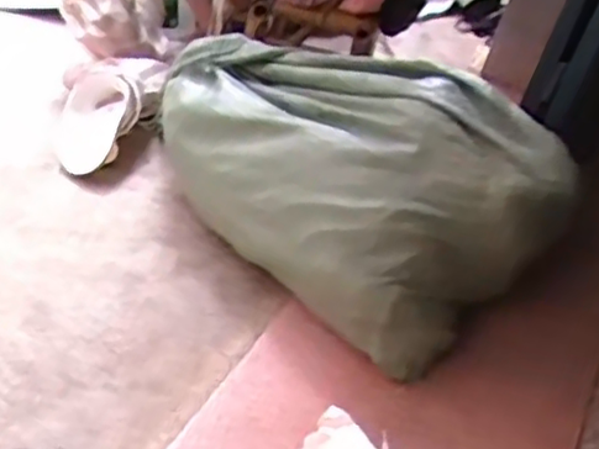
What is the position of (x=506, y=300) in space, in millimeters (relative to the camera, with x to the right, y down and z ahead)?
(353, 129, 1340)

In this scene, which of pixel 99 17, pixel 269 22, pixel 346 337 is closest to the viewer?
pixel 346 337

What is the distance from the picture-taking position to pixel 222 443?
1105 millimetres

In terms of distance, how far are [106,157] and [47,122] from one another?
0.213m

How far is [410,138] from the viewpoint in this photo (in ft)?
4.054

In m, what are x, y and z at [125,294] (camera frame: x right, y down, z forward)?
(-0.298, 0.120, 1.325)

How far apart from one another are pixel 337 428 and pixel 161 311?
425 mm

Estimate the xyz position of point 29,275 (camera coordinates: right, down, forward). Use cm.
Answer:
(-46.0, 8.7, 131.0)

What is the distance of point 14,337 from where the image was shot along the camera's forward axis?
1208 mm

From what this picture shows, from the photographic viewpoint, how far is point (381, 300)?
1179 mm

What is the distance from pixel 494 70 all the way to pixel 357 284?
1343 mm

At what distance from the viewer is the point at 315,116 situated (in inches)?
52.55

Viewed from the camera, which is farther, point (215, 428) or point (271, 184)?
point (271, 184)

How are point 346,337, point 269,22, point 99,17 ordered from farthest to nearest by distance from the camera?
point 269,22 > point 99,17 > point 346,337

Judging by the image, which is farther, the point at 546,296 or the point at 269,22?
the point at 269,22

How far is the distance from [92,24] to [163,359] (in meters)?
0.830

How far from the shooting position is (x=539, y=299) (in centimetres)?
137.3

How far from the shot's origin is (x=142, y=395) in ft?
3.882

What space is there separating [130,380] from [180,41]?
3.196 feet

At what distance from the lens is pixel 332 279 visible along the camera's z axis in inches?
47.21

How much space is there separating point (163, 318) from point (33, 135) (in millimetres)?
600

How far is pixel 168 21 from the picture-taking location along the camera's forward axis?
202.5 centimetres

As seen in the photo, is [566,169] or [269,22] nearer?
[566,169]
